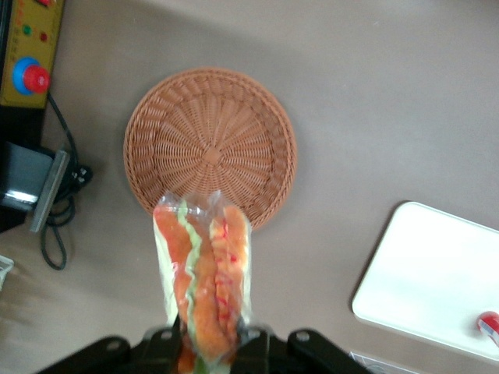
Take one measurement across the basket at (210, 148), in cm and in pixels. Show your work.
Physical span ≈ 28.9 cm
Opposite edges: (125, 132), (296, 158)
Span in pixels = √((296 − 125)² + (158 − 132)²) = 173 px
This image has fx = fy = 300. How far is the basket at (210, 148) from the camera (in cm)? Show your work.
Distance = focal length × physical span ÷ span in pixels = 300 × 28.9 ÷ 173 = 50.1 cm
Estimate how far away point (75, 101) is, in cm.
53.9
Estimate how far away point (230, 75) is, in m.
0.478
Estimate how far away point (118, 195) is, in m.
0.576
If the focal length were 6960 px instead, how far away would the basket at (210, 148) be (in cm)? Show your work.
Distance = focal length × physical span ÷ span in pixels = 6960 × 28.9 ÷ 173 = 1162.7 cm
